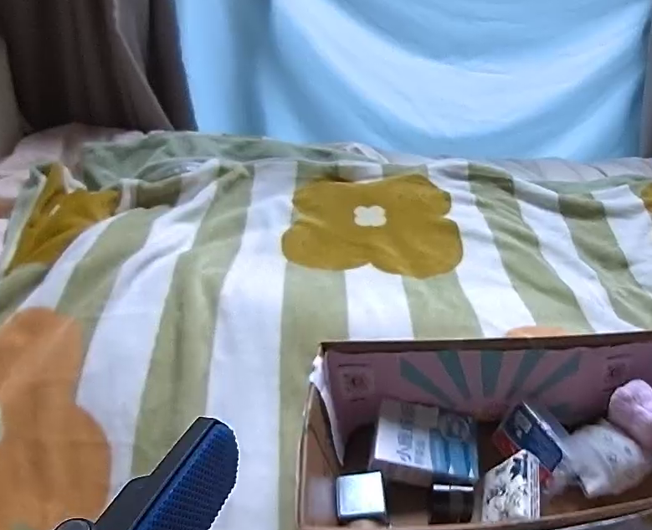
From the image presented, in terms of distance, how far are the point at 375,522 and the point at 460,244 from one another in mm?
430

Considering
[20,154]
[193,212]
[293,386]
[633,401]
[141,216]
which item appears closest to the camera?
[633,401]

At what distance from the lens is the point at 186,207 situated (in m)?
0.709

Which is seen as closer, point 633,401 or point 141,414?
point 633,401

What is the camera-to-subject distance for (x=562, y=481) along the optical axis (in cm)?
34.5

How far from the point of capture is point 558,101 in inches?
41.62

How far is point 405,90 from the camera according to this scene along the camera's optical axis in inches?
42.96

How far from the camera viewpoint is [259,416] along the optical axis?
448 mm

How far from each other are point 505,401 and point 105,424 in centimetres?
35.9

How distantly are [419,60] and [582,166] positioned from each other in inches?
16.48

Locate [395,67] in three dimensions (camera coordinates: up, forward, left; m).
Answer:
(0.433, 1.068, -0.137)

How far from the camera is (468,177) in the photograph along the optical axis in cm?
81.4

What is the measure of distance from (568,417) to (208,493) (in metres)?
0.398

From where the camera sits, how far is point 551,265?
640mm

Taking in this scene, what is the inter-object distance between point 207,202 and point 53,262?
0.856 ft

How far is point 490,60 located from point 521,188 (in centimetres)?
41.2

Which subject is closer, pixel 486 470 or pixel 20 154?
pixel 486 470

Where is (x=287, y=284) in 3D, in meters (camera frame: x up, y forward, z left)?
(-0.021, 0.590, 0.044)

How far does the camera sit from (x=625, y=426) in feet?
1.153

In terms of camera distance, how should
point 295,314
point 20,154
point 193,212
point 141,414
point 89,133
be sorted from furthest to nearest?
point 89,133
point 20,154
point 193,212
point 295,314
point 141,414

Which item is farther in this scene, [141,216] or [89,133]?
[89,133]

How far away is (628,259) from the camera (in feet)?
2.129

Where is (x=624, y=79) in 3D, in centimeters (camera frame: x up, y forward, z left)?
(44.7, 100.0, -67.3)
